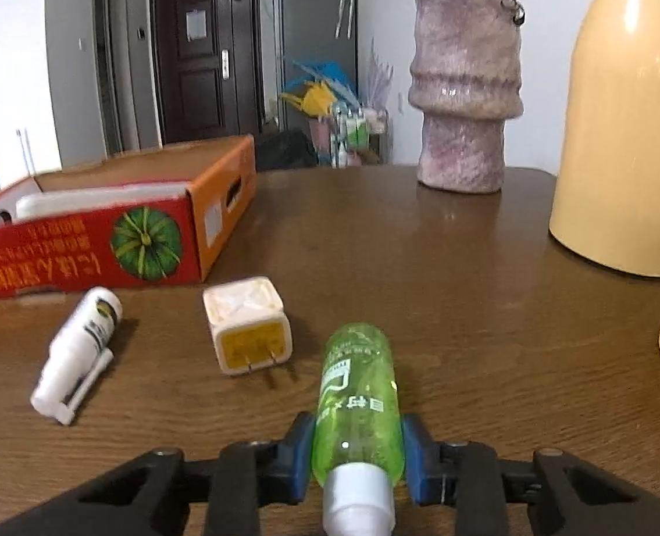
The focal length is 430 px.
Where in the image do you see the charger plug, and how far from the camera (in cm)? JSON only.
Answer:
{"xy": [248, 326], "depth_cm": 21.1}

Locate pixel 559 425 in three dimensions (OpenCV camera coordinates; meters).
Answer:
(0.109, 0.073, 0.175)

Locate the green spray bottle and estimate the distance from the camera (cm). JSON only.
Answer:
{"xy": [360, 396], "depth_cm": 13.1}

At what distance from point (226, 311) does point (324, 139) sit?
2.26 meters

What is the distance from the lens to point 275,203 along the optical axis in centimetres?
47.0

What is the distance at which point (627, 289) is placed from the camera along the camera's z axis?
0.931 ft

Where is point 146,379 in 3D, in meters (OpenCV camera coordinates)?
(-0.103, 0.059, 0.220)

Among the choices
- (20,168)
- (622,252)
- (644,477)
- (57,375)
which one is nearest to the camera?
(644,477)

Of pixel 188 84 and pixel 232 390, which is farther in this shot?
pixel 188 84

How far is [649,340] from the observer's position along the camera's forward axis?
0.23 metres

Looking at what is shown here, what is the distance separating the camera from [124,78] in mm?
3472

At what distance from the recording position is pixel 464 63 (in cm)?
41.3

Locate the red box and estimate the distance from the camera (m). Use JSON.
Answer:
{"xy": [89, 245], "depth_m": 0.294}

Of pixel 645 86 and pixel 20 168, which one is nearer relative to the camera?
pixel 645 86

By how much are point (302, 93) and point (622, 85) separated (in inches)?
102.48

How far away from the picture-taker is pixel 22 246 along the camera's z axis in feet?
0.96

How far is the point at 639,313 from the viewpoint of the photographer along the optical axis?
25.5 centimetres

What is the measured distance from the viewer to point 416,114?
157.1 cm

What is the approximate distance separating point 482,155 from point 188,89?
4.55 metres

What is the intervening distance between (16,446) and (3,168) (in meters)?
3.06
